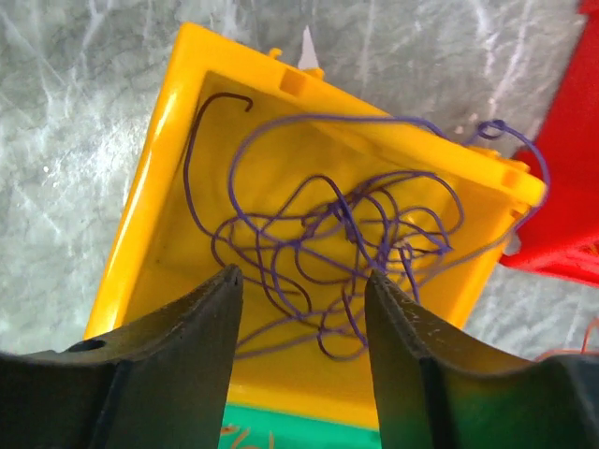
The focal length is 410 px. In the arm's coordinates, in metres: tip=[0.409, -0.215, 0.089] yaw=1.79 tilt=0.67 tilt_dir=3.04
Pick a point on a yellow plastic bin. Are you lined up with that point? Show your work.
Yellow plastic bin: at (293, 383)
Spot straight below the gripper: (278, 226)
Offset right in the picture ≈ -0.004 m
Offset up in the picture ≈ -0.047 m
Picture right, in the arm's axes = (cos(yaw), sin(yaw)) = (cos(1.79), sin(1.79)) = (-0.217, 0.976)
Picture up, in the arm's axes = (-sin(yaw), cos(yaw)) = (-0.976, -0.217)
Move = offset right * picture right + offset up * picture up = -0.004 * (-0.217, 0.976) + (-0.047) * (-0.976, -0.217) = (0.047, 0.006) m
New position = tip + move = (0.409, -0.215) + (0.047, 0.006) = (0.456, -0.209) m
Distance to move = sqrt(0.047^2 + 0.006^2) = 0.047 m
Lined up (within 0.02 m)? 0.047 >= 0.02, so no
